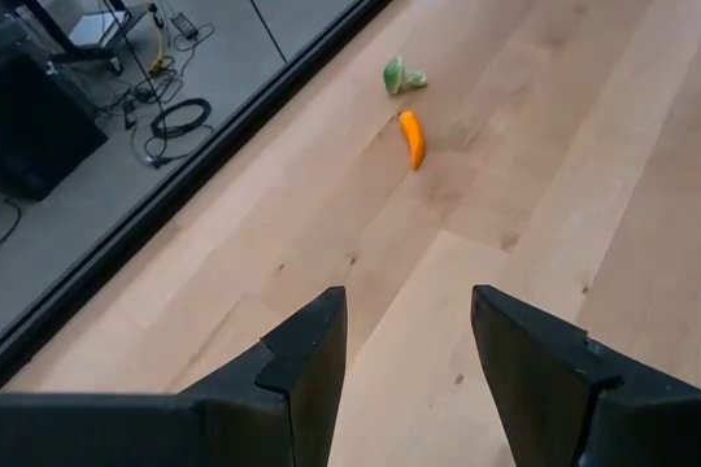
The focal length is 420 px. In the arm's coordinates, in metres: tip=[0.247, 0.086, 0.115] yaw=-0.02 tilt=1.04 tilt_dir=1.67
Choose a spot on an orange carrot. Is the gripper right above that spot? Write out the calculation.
Orange carrot: at (409, 122)
Where the gripper would land: (440, 433)
Offset right in the image ≈ 0.001 m
Offset up in the image ≈ 0.217 m
Image right, in the arm's axes = (cos(yaw), sin(yaw)) = (cos(-0.02), sin(-0.02)) = (1.000, -0.020)
Image up, in the arm's axes = (-sin(yaw), cos(yaw)) = (0.020, 1.000)
Move = offset right × image right + offset up × image up = 0.001 × (1.000, -0.020) + 0.217 × (0.020, 1.000) = (0.005, 0.217) m
New position = tip + move = (0.247, 0.086) + (0.005, 0.217) = (0.252, 0.303) m
Length of the move = √(0.005² + 0.217²) = 0.217 m
Lined up (within 0.02 m)? 0.217 ≥ 0.02, so no
